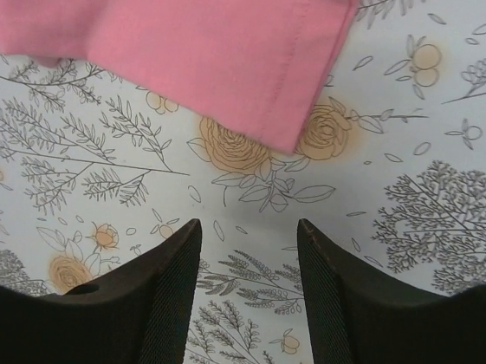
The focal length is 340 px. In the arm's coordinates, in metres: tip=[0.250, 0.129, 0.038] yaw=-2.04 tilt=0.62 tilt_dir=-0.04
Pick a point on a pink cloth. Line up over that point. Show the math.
Pink cloth: pixel (240, 47)
Going straight down, the gripper lands at: (266, 202)
Error right in the picture ≈ -0.012 m
Error up in the picture ≈ 0.076 m
Picture right, in the arm's axes = (cos(yaw), sin(yaw)) = (cos(-2.04), sin(-2.04)) = (-0.452, -0.892)
Picture up, in the arm's axes = (-sin(yaw), cos(yaw)) = (0.892, -0.452)
Move = error right × picture right + error up × picture up = -0.012 × (-0.452, -0.892) + 0.076 × (0.892, -0.452) = (0.073, -0.024) m
Target = tip + move = (0.250, 0.129) + (0.073, -0.024) = (0.323, 0.105) m
Distance to move = √(0.073² + (-0.024)²) = 0.077 m
Lined up before moving (within 0.02 m)? 0.077 ≥ 0.02, so no
